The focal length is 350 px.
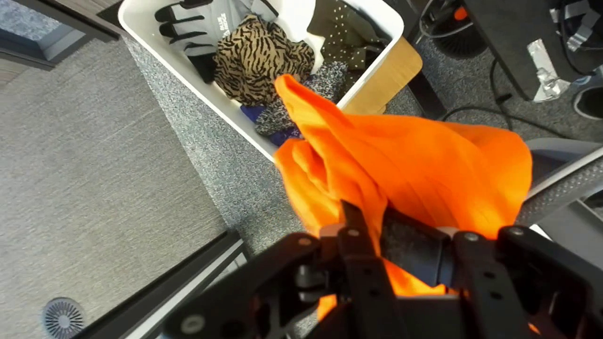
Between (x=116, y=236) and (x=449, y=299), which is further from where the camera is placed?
(x=116, y=236)

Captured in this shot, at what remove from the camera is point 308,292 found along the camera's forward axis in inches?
4.75

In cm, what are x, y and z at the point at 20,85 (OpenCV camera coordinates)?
(-124.8, -37.9, 152.6)

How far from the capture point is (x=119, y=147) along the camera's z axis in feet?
4.878

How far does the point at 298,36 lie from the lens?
0.679 m

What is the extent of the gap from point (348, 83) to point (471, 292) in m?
0.532

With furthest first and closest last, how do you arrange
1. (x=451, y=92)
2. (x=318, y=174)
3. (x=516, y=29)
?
(x=451, y=92) → (x=516, y=29) → (x=318, y=174)

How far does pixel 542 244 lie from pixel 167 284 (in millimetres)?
933

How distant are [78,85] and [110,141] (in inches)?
11.05

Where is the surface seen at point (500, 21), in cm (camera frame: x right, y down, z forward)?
(28.3, -21.5, 49.6)

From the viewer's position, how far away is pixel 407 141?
16.8cm

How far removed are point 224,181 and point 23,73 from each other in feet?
3.341

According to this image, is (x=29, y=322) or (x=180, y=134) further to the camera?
(x=29, y=322)

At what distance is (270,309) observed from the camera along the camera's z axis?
10.5 cm

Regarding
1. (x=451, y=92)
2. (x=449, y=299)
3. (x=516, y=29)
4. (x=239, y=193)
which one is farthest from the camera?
(x=239, y=193)

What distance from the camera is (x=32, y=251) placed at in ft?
5.182

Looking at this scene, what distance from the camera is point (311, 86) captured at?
1.948ft

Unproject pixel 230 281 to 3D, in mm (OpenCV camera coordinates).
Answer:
(-21, 32, 99)

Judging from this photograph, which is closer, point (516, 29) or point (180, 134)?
point (516, 29)

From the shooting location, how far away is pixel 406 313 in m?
0.089

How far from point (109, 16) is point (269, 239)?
39.87 inches

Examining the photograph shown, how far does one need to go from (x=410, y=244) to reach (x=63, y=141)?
1773 mm

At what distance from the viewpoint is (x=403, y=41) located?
65.9 cm
